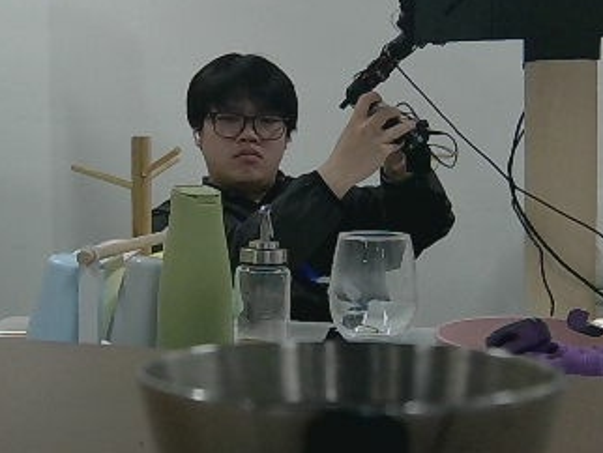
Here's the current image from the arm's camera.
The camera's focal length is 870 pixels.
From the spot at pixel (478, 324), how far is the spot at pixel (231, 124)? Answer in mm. About 638 mm
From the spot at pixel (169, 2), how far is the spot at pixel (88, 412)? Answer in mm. About 2250 mm
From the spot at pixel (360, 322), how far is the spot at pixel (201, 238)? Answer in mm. About 156 mm
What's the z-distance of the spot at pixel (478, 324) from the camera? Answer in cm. About 90.4 cm
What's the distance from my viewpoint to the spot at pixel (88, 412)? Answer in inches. About 21.2 in
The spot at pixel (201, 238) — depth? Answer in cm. About 76.3 cm
